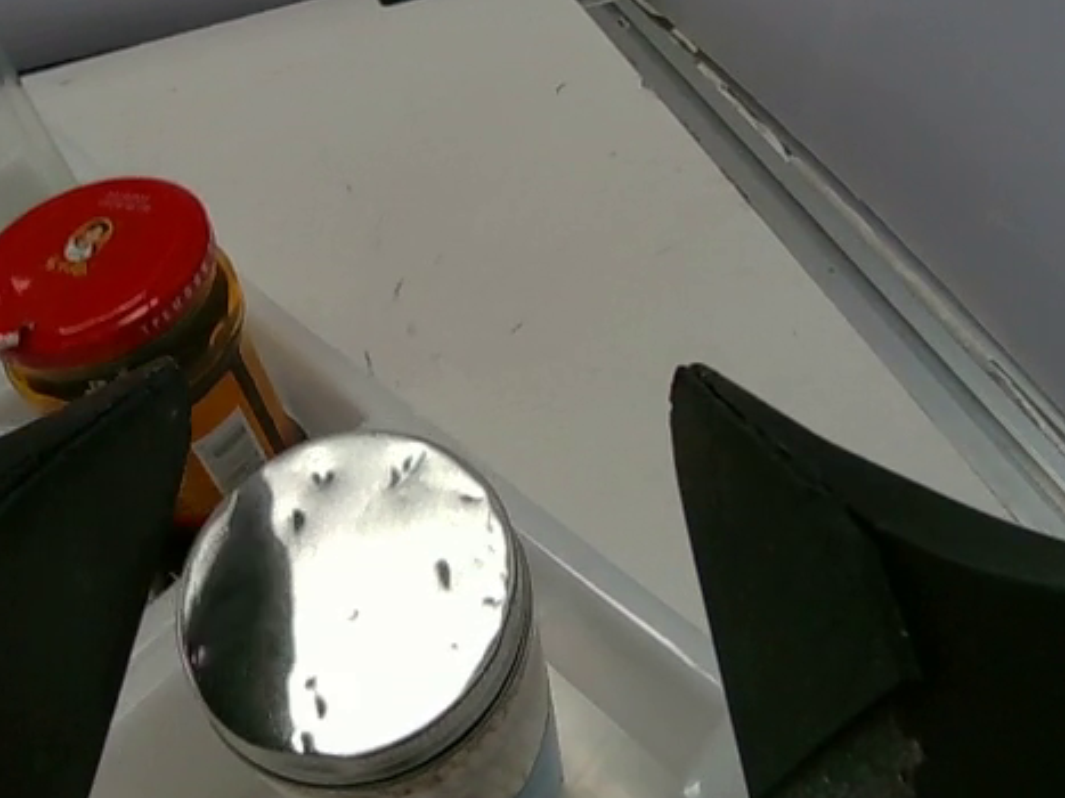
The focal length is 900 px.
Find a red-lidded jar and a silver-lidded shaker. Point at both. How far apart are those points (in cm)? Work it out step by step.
Red-lidded jar: pixel (108, 281), depth ≈ 22.4 cm
Silver-lidded shaker: pixel (356, 625), depth ≈ 14.0 cm
Offset across the image ≈ 9.1 cm
Depth offset = 22.4 - 14.0 = 8.4 cm
Straight-line distance = √(offset across the image² + depth offset²) = √(9.1² + 8.4²) = 12.4 cm
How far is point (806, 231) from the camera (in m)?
0.420
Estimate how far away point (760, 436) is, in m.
0.109
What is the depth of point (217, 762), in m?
0.233
